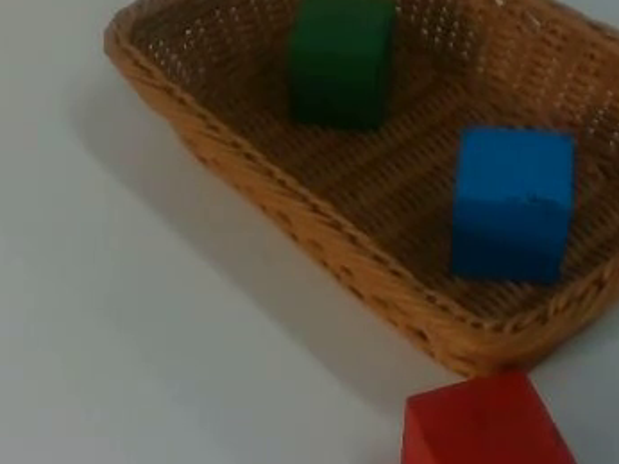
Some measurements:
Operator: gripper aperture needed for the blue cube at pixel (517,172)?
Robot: I'd put it at 4.9 cm.
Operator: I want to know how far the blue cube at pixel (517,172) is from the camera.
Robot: Estimated at 47.8 cm.
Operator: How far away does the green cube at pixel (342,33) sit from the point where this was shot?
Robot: Roughly 54.9 cm from the viewpoint.
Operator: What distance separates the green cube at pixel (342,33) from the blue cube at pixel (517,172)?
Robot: roughly 12.8 cm
